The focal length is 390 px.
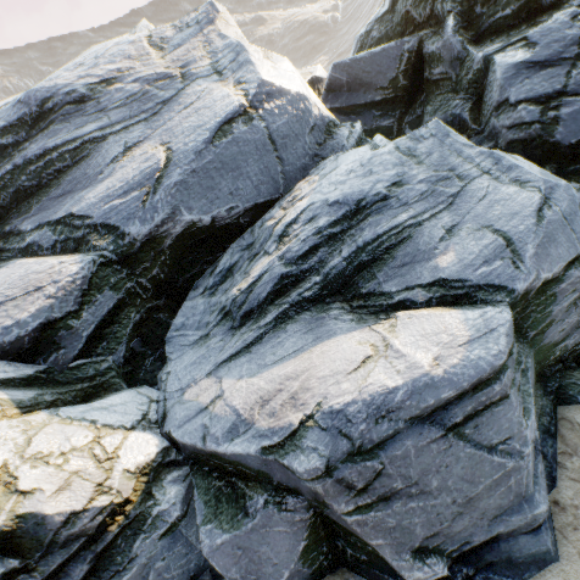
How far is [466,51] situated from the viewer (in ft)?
29.5

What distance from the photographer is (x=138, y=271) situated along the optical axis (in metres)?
7.37

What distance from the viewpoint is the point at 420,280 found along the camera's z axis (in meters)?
4.95

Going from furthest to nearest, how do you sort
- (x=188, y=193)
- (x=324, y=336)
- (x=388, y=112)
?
(x=388, y=112), (x=188, y=193), (x=324, y=336)

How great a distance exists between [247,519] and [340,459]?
1.32 metres

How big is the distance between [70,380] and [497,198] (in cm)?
699

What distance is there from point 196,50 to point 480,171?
8823mm

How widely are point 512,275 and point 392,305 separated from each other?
56.5 inches

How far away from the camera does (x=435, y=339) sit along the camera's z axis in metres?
4.09

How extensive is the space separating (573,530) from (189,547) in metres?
4.56

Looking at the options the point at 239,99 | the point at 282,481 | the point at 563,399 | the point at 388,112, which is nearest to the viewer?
the point at 282,481

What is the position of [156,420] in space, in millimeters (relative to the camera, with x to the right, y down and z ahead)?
(-1958, 1945, 5766)

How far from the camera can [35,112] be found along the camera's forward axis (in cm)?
1080

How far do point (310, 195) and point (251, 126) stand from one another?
221 centimetres

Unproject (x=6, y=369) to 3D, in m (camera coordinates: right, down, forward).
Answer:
(-4.12, 1.18, 5.84)

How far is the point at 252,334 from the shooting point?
19.0ft

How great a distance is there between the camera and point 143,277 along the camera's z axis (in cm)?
747

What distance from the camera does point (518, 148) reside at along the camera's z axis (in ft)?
24.3

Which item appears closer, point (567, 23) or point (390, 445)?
point (390, 445)

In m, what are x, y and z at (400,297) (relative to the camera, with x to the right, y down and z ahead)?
(1.45, 0.11, 5.04)

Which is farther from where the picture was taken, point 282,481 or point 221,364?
point 221,364

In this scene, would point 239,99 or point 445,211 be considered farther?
point 239,99

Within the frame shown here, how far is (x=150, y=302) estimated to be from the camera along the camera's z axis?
25.8 feet
